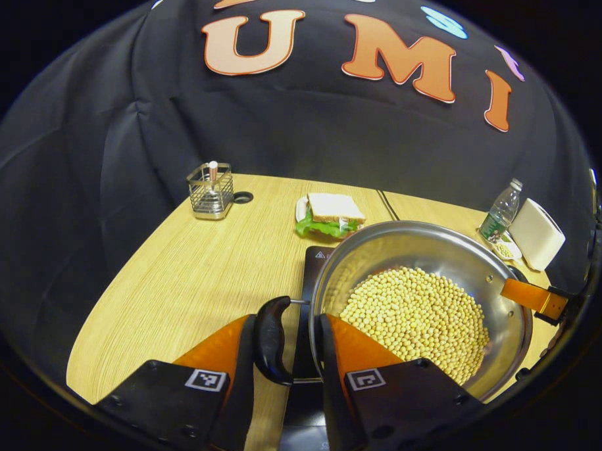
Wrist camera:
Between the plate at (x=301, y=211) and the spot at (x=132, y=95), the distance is 69.7 cm.
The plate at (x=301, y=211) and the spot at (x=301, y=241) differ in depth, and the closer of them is the spot at (x=301, y=241).
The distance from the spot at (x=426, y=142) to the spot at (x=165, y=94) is 83.6 cm.
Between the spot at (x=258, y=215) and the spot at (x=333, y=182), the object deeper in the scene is the spot at (x=333, y=182).
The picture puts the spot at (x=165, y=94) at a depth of 44.9 cm.
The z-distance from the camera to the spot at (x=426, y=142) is 49.9 cm.
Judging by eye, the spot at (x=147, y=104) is 43.0 cm from the camera.
